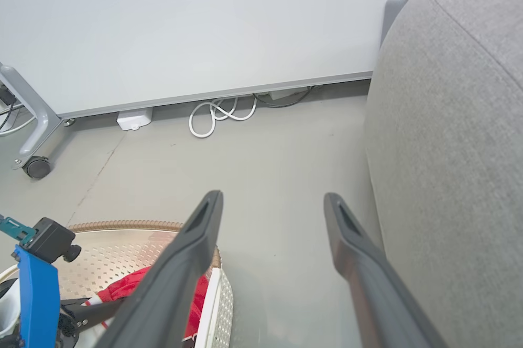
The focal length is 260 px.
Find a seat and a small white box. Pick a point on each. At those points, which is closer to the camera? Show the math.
Seat: at (492, 182), depth: about 13.6 cm
Small white box: at (134, 118), depth: about 75.5 cm
Comparison: 13.6 < 75.5
Closer to the camera: seat
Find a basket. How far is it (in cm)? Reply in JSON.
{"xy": [124, 224], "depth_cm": 35.0}
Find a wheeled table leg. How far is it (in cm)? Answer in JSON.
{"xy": [39, 167], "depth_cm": 68.1}
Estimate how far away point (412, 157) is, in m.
0.222
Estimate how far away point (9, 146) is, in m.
0.833
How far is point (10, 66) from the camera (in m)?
0.622
